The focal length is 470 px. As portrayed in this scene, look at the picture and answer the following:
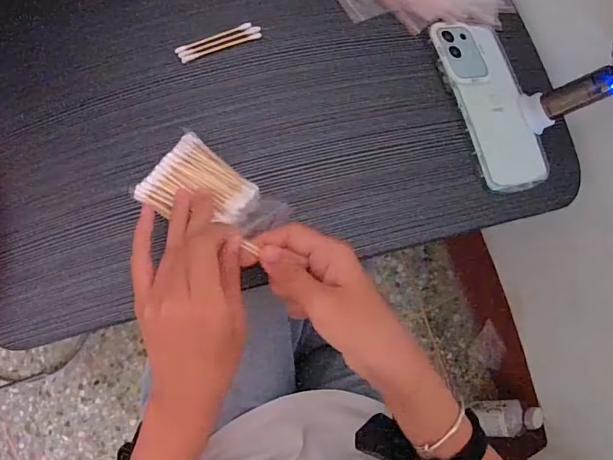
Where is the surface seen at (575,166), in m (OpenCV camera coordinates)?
(0.275, -0.074, 0.416)

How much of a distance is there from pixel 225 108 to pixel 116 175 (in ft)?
0.333

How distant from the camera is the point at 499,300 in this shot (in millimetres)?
775

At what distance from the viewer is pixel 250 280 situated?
12.22 inches

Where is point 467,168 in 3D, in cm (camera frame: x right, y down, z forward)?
(14.0, -5.6, 38.6)

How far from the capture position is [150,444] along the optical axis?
0.272 metres

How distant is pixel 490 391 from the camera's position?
85.2 centimetres

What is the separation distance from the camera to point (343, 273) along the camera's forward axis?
0.978 ft

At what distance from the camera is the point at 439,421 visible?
0.290 meters

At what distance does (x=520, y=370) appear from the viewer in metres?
0.759

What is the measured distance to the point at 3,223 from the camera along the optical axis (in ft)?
1.077

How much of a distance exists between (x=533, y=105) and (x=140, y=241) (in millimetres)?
371

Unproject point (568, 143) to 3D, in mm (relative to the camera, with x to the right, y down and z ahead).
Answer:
(269, -97, 417)

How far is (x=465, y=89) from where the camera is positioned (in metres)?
0.392
